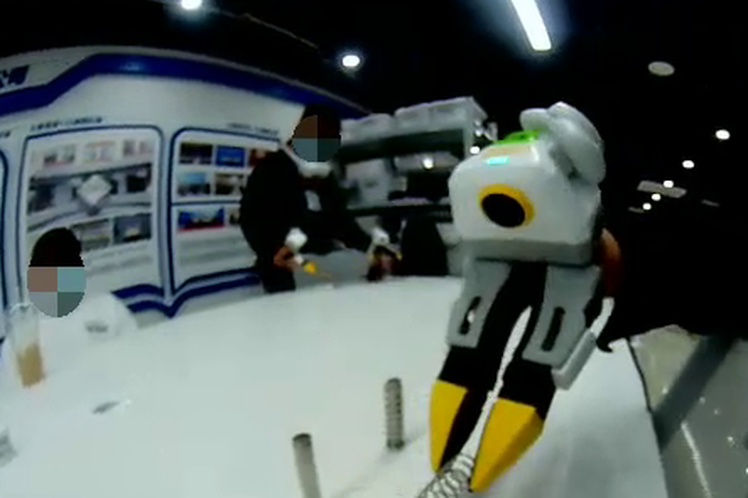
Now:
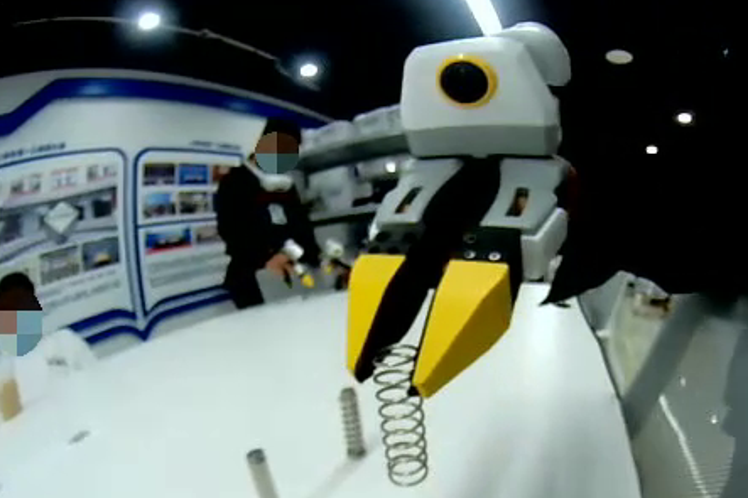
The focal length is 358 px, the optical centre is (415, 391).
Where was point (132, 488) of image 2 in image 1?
[159, 464]
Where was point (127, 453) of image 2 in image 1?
[154, 427]
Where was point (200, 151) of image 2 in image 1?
[237, 133]
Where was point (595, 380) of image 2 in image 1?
[629, 392]
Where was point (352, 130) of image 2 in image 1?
[391, 123]
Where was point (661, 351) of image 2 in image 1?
[692, 369]
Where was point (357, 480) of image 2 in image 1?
[395, 472]
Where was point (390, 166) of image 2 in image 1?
[428, 163]
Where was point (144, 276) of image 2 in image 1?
[174, 253]
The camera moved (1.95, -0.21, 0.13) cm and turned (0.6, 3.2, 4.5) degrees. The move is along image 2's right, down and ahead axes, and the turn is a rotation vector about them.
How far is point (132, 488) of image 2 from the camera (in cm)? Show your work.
Same point in image 1: (159, 464)
Lens distortion: too large to triangulate
Depth ≈ 23.4 cm
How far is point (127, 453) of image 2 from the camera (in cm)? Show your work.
Same point in image 1: (154, 427)
Lens distortion: too large to triangulate
Depth ≈ 28.8 cm
